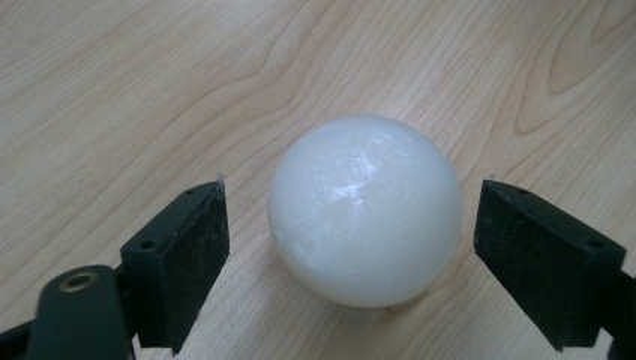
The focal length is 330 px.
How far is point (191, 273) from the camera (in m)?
0.076
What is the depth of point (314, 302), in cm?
12.7
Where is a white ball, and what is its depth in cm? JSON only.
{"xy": [366, 209], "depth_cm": 10.1}
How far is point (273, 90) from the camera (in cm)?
16.1
